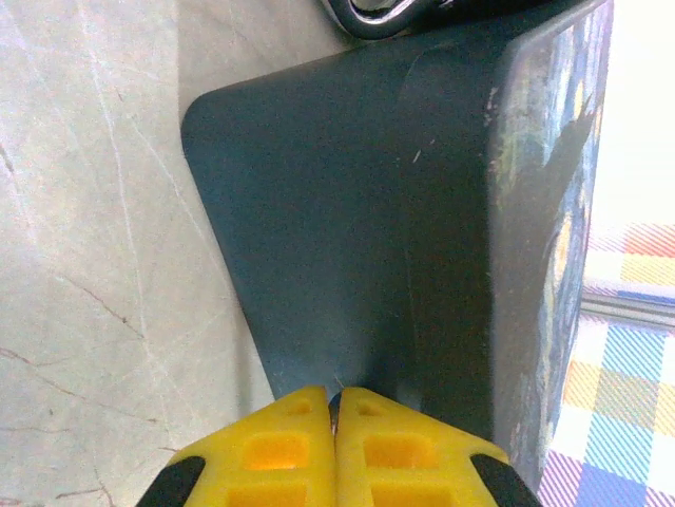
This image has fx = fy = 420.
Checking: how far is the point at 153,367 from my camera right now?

around 10.3 cm

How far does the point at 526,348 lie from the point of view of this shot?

around 9.3 cm

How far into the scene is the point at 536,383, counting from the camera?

around 11.2 cm

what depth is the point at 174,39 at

around 9.5 cm

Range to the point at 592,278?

around 77.1 cm

